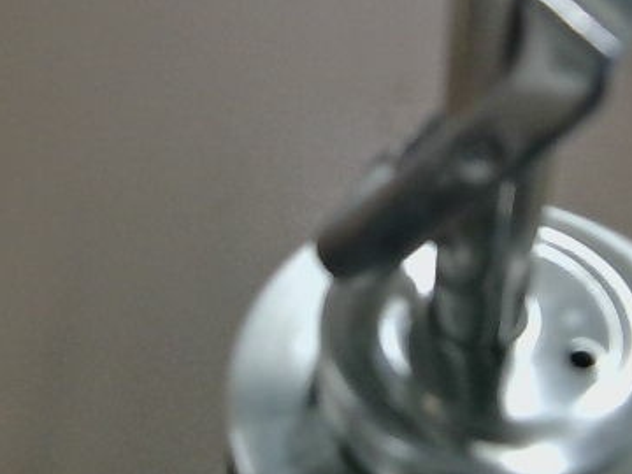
- Checking: how far is pixel <327, 267> from my camera right now? I need it in cm.
- 13.6 cm
- How far do you reckon pixel <608, 27> is from pixel <197, 237>? I need it in cm.
- 23.1 cm
- farther from camera: pixel <357, 234> or pixel <197, 237>?
- pixel <197, 237>
- Which is nearer in depth, pixel <494, 399> or pixel <294, 4>?
- pixel <494, 399>
- Give me the range from the camera to pixel <608, 27>. I need it in cm.
- 10.1 cm
- How far away from the viewer does pixel <344, 48> sit? I need it in cm.
- 38.1 cm
- how far pixel <327, 267> from pixel <294, 4>
I need it in cm.
- 28.8 cm
